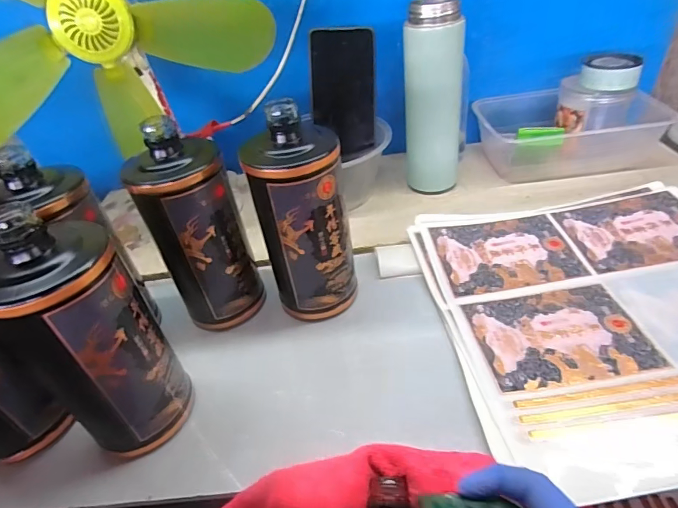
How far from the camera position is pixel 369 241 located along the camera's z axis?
1.616ft

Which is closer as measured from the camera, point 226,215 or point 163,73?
point 226,215

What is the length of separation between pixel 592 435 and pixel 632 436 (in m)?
0.025

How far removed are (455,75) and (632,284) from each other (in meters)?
0.276

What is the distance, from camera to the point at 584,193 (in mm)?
508

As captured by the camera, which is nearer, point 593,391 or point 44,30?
point 593,391

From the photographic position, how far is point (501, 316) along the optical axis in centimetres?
38.9

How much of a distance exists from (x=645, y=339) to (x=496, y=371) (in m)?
0.129

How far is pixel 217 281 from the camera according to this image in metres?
0.389

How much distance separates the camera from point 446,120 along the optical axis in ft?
1.619

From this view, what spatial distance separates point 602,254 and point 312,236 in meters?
0.298

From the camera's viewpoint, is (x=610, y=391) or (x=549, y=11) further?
(x=549, y=11)

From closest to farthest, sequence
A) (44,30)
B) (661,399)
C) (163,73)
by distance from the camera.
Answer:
(661,399) < (44,30) < (163,73)

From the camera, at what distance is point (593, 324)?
1.217 ft

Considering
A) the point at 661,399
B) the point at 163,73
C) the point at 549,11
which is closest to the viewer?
the point at 661,399

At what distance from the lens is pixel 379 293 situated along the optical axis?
0.443 metres

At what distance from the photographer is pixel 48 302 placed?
24.0 centimetres

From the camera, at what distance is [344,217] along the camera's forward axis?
377 mm

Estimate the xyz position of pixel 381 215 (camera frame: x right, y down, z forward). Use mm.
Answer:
(52, -47, 528)

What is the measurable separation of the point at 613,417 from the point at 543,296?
0.123m

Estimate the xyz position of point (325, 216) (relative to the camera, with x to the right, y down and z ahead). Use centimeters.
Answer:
(-1.2, -3.1, 35.2)

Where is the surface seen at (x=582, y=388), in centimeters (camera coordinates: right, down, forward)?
(18.4, 10.2, 32.7)

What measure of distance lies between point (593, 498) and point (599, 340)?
13.8 cm
